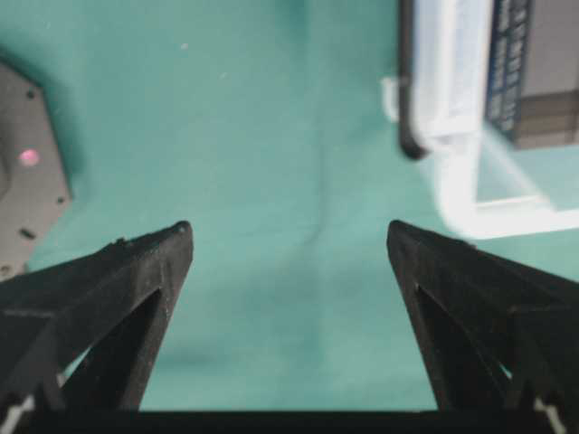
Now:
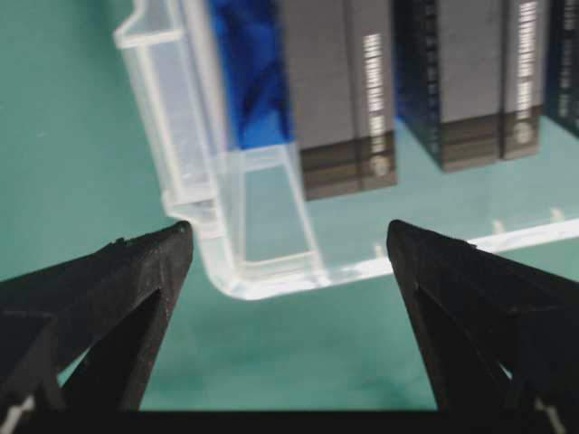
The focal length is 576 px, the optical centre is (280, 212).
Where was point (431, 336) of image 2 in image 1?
on the gripper
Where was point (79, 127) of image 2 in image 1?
[253, 70]
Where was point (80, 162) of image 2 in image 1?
[247, 106]
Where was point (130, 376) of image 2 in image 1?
on the gripper
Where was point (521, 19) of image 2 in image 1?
out of view
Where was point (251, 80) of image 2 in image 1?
hidden
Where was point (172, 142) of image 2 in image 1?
[450, 71]
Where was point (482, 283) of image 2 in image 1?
on the gripper
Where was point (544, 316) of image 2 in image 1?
on the gripper
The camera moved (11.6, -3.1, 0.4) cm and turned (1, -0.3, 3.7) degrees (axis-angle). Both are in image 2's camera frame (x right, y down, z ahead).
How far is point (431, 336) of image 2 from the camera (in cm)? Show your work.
Same point in image 1: it moves with the camera, so can't triangulate
Depth ≈ 13.3 cm
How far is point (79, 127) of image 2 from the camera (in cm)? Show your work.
Same point in image 1: (253, 70)
Lens distortion: small
Corrected for the turn = (253, 70) rotated by (-1, 0.3, -3.7) degrees = (247, 83)
Shift in x = 247 − 79 = 168 px
Pixels from centre = 247 − 280 = -33 px
Depth = (focal length × move right − pixels from centre × move ahead) / shift = (576 × 11.6 − (-33) × 0.4) / 168 = (6681.6 − (-13.2)) / 168 = 6694.8 / 168 = 39.9 cm
